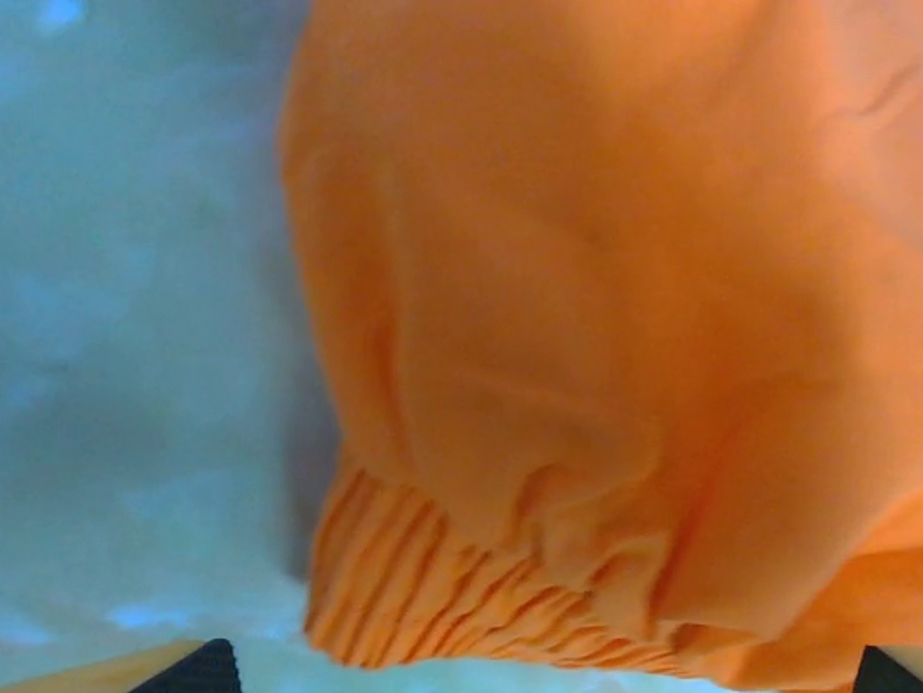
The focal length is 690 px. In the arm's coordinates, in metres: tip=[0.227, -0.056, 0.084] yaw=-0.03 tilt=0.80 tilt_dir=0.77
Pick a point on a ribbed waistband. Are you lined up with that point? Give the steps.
Ribbed waistband: at (465, 606)
Going straight down, the gripper lands at: (422, 586)
Gap right in the image ≈ 0.009 m
Gap up in the image ≈ -0.005 m
Image right, in the arm's axes = (cos(yaw), sin(yaw)) = (cos(-0.03), sin(-0.03)) = (1.000, -0.030)
Image up, in the arm's axes = (-sin(yaw), cos(yaw)) = (0.030, 1.000)
Move = gap right × image right + gap up × image up = 0.009 × (1.000, -0.030) + (-0.005) × (0.030, 1.000) = (0.009, -0.005) m
Goal = tip + move = (0.227, -0.056) + (0.009, -0.005) = (0.236, -0.061) m
Length of the move = √(0.009² + (-0.005)²) = 0.010 m
Lined up (within 0.02 m)? 0.010 < 0.02, so yes
